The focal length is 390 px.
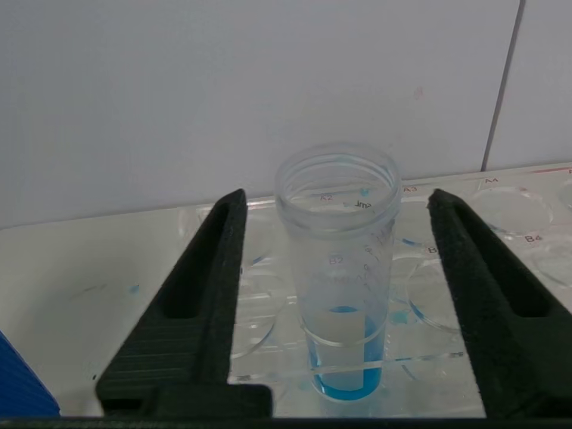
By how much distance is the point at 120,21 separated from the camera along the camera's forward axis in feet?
0.69

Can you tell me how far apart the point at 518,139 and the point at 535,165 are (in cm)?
3.3

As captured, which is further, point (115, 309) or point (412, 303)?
point (115, 309)

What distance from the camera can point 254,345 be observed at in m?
0.19

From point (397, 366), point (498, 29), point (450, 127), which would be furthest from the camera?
point (450, 127)

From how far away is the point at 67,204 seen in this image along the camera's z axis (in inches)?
11.52

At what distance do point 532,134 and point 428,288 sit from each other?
15.1cm

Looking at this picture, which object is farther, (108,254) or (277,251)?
(108,254)

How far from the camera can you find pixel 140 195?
0.29 metres

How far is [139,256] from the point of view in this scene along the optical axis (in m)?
0.27

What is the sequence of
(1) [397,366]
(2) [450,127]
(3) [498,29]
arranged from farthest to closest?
(2) [450,127]
(3) [498,29]
(1) [397,366]

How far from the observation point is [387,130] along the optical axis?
0.833 ft

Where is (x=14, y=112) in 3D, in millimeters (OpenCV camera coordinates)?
(-167, -63, 244)

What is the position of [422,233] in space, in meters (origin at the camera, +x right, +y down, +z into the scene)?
(0.083, 0.012, 0.227)

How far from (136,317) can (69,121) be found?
130 mm

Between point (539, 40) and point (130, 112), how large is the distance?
253 mm

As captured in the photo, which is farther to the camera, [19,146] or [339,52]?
[19,146]

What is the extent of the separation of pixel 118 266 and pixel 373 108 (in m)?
0.20

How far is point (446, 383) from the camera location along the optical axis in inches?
6.40

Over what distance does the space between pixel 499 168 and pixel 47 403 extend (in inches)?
12.30

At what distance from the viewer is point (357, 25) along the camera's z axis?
0.21 m

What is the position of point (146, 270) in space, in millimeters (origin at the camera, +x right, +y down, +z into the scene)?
(-91, 37, 259)

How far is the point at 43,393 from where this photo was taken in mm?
189
